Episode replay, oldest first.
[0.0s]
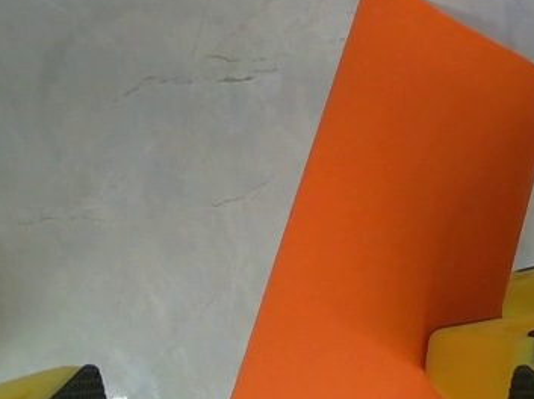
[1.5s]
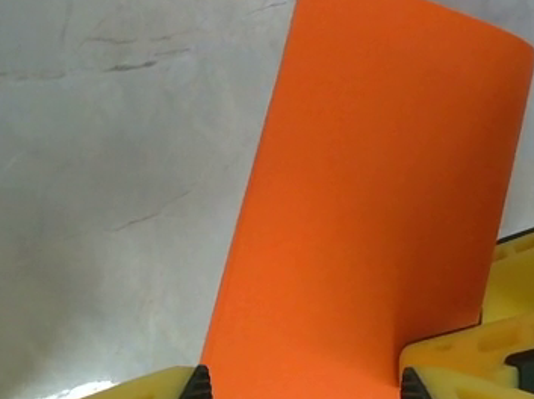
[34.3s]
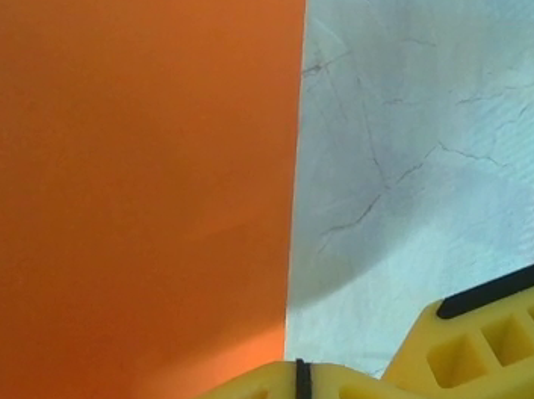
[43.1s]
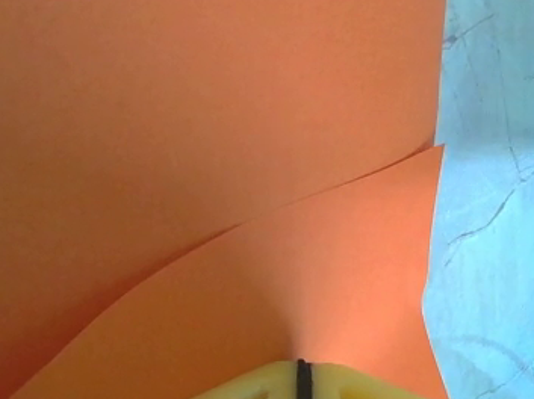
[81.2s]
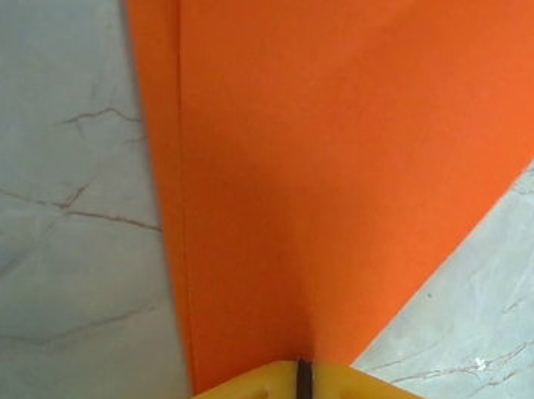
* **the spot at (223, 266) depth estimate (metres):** 0.08
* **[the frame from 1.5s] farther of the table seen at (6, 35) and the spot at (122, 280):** spot at (122, 280)
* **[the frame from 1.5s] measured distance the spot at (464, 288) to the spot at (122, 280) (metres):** 0.11
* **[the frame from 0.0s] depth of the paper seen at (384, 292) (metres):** 0.18
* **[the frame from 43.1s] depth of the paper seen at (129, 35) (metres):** 0.06
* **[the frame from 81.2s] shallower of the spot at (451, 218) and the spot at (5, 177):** spot at (5, 177)
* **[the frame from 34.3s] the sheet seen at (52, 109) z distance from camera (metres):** 0.08
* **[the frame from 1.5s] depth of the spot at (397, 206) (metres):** 0.16
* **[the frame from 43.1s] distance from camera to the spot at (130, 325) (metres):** 0.07
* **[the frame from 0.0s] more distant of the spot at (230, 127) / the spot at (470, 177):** spot at (470, 177)
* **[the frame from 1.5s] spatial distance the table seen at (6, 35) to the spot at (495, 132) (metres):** 0.14
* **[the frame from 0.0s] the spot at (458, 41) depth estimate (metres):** 0.19
